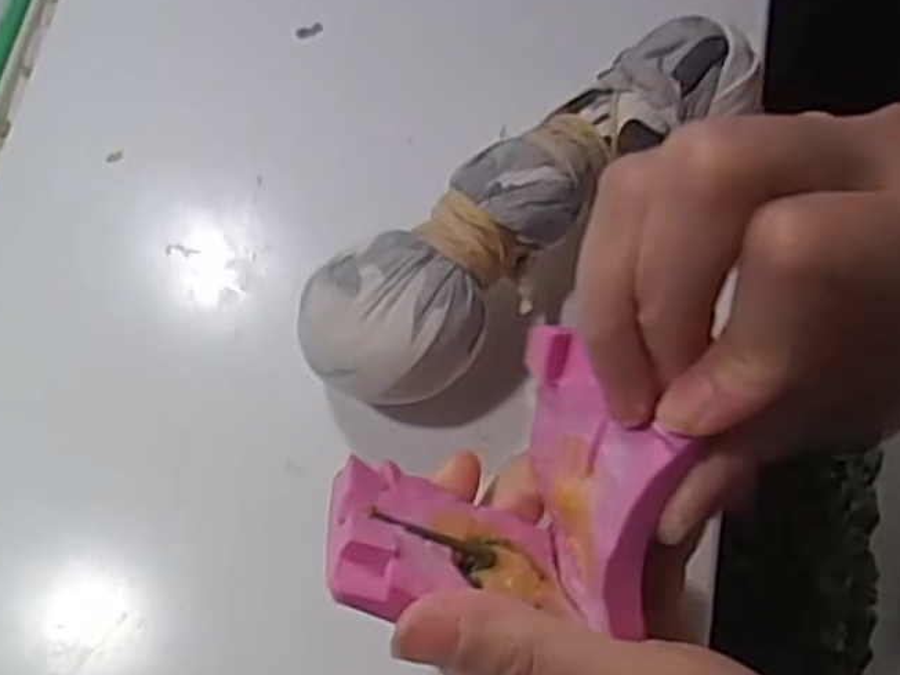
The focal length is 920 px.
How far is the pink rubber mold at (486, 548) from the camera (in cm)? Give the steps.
Endpoints: (335, 479), (684, 477)
True size ≈ 7.9 cm
Apparent size = √((684 - 335)² + (479 - 477)²) = 349 px
Depth = focal length × true size / apparent size = 920 × 7.9 / 349 = 20.8 cm
